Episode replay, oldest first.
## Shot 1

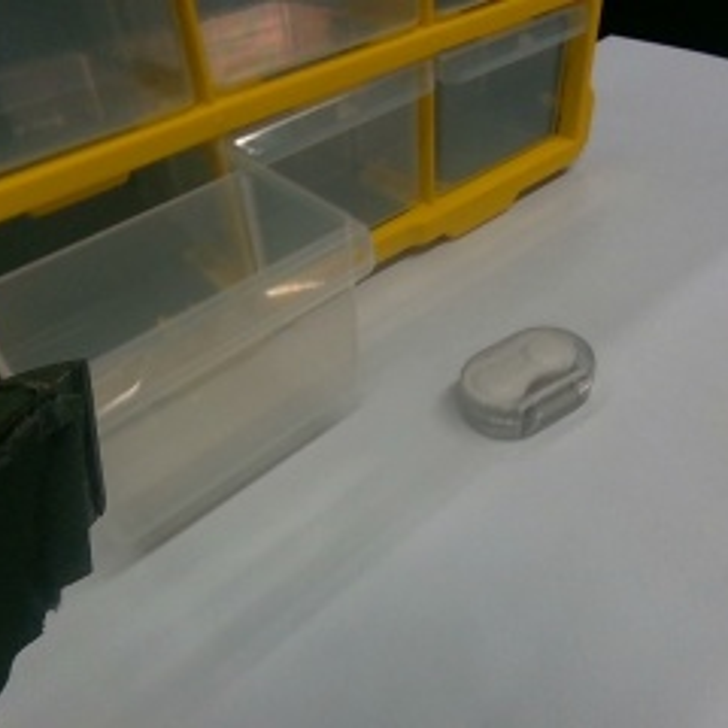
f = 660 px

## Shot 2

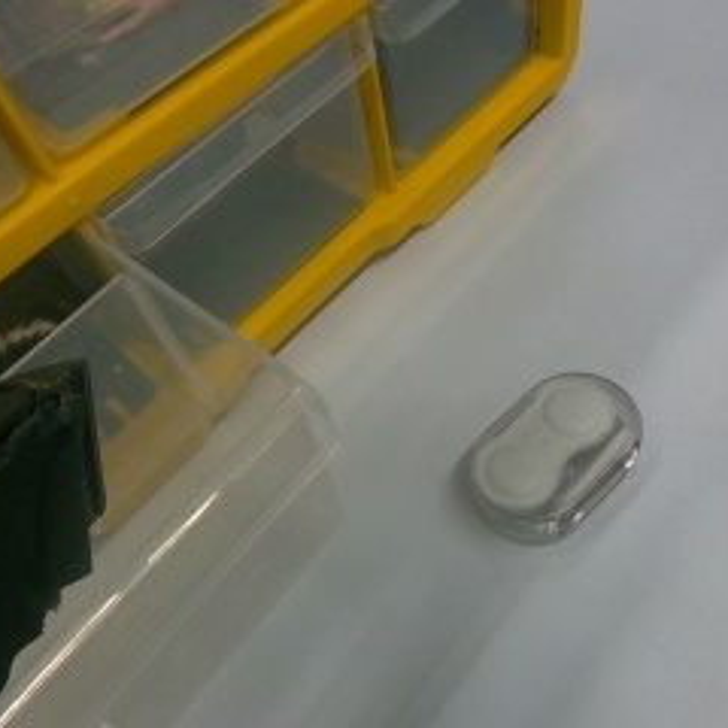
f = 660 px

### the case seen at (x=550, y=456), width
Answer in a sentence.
The width of the case seen at (x=550, y=456) is 4.2 centimeters.

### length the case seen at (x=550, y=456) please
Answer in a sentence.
The span of the case seen at (x=550, y=456) along its longest direction is 6.4 centimeters.

